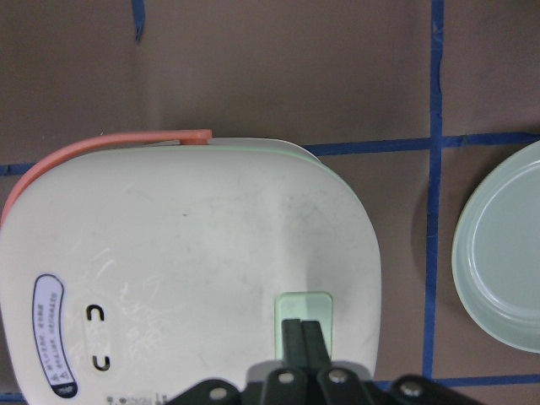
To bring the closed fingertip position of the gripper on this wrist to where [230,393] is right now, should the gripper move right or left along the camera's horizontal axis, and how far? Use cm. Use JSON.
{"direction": "left", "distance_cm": 2.3}

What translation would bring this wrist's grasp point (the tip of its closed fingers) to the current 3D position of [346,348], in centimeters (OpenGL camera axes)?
(2.2, -0.9, -2.0)

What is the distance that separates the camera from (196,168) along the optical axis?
0.554 ft

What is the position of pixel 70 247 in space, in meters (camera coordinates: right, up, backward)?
(-0.089, -0.021, -0.169)

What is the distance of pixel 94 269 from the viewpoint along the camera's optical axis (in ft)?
0.559

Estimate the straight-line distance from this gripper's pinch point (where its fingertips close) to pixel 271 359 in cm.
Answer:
2.6

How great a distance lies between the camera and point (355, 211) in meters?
0.176

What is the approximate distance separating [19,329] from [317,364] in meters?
0.143

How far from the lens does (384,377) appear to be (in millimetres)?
391

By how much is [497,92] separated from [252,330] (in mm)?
291

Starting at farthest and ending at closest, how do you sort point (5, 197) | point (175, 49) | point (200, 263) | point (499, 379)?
1. point (499, 379)
2. point (5, 197)
3. point (175, 49)
4. point (200, 263)

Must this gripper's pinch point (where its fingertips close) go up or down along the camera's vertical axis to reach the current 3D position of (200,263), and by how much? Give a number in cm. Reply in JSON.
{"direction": "up", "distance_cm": 3.2}

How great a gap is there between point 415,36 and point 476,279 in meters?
0.218

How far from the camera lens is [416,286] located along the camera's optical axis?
368 mm

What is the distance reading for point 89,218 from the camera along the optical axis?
0.549 feet

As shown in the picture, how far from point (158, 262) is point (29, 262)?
5.8 centimetres

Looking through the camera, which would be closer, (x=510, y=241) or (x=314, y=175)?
(x=314, y=175)

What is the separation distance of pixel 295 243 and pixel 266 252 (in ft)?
0.044

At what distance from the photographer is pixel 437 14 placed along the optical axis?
31.6 centimetres

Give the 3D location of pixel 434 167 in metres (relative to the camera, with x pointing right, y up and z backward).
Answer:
(0.140, 0.029, -0.343)

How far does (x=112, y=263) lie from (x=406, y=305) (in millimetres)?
291

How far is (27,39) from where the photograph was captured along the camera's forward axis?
32.7cm

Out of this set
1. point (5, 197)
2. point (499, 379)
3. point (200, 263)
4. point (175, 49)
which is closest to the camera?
point (200, 263)

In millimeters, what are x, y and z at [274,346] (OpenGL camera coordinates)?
(0, -67, -177)

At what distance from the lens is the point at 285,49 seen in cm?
32.5

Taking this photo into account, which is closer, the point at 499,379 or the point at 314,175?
the point at 314,175

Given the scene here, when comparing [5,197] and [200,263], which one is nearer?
[200,263]
